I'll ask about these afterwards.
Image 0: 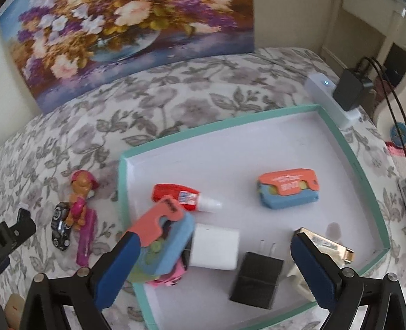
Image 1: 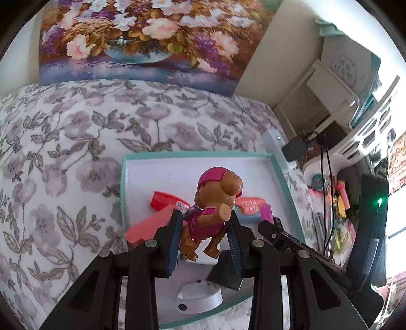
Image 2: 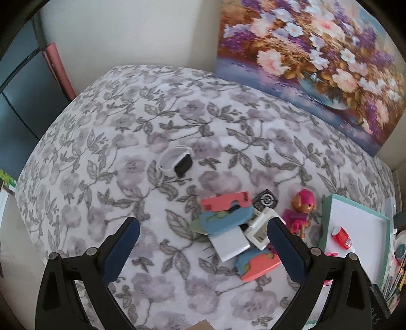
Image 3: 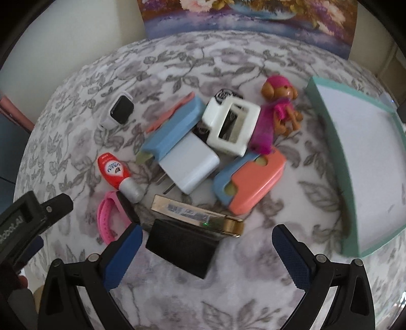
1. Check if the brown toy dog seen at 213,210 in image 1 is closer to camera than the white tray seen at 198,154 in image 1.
yes
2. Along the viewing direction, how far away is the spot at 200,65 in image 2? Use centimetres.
44.3 cm
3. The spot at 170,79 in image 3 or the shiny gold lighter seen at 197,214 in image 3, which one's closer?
the shiny gold lighter seen at 197,214 in image 3
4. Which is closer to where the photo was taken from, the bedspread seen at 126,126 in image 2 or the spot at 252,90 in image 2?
the bedspread seen at 126,126 in image 2
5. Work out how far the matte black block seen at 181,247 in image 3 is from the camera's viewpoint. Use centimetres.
9.9 cm
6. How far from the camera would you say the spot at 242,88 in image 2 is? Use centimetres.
36.9 cm
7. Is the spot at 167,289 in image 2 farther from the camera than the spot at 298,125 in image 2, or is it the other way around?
the spot at 298,125 in image 2
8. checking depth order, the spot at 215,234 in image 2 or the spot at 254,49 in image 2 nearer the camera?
the spot at 215,234 in image 2
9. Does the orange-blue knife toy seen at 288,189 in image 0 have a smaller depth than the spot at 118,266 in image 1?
no
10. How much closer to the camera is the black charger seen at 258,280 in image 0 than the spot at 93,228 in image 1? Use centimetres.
2.5 cm
